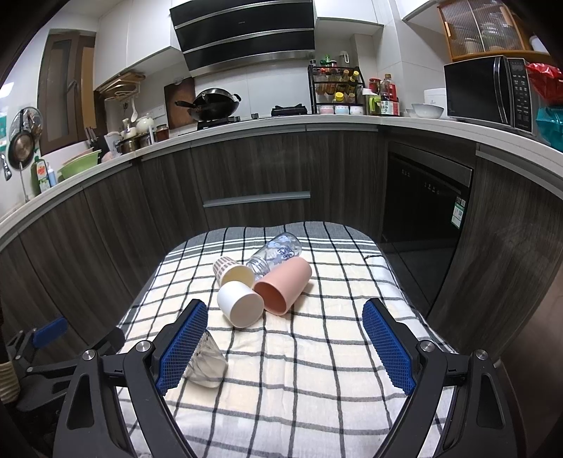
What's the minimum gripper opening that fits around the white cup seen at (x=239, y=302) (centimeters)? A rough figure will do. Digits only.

9

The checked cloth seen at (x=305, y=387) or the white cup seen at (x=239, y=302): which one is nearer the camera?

checked cloth

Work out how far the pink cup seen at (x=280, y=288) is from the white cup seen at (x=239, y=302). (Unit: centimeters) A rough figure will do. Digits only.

7

